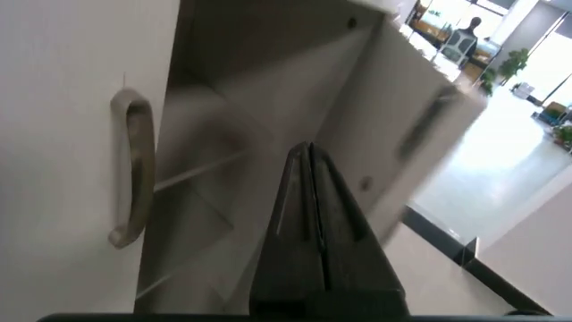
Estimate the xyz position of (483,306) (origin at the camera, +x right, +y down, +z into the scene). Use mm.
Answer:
(875, 622, 1278)

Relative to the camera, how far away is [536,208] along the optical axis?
3.981 feet

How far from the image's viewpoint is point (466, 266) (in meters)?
1.401

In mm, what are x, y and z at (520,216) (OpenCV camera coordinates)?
(1040, 222, 1276)

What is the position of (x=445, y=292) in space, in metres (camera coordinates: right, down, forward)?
(0.701, 0.557, 1.268)

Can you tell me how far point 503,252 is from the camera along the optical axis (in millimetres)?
1305

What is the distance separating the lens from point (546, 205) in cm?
119.3

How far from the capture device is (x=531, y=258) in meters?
1.239

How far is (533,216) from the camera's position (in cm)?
122.5

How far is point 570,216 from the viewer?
3.756 ft

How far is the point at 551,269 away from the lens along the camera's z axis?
1.195 metres

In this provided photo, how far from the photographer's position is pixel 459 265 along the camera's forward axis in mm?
1432
